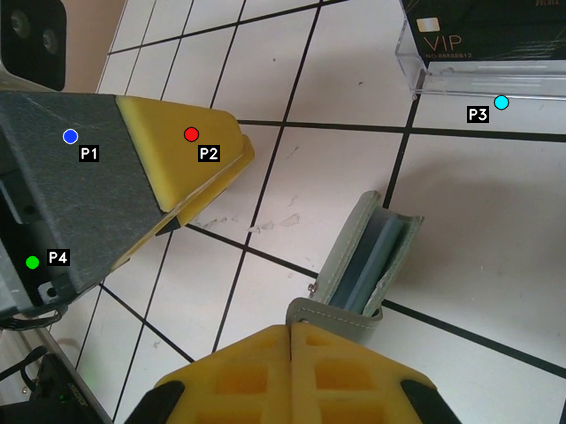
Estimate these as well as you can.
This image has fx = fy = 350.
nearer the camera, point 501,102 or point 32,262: Point 32,262.
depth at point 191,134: 10.8 centimeters.
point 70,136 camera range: 9.6 centimeters.
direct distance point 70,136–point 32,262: 4.3 centimeters.
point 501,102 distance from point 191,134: 16.0 centimeters.
